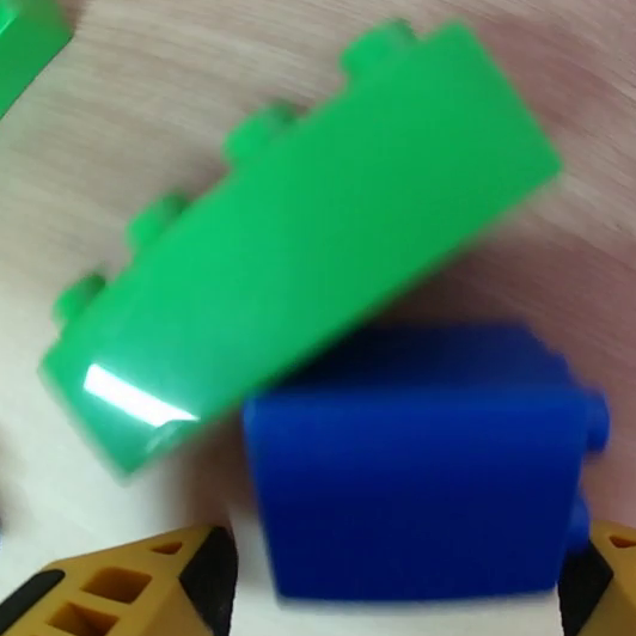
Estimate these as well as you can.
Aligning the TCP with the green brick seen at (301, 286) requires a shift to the left.
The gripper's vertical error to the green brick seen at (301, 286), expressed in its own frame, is 6.4 centimetres up.
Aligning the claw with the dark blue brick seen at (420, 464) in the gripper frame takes 0.1 centimetres to the right and 4.5 centimetres up.
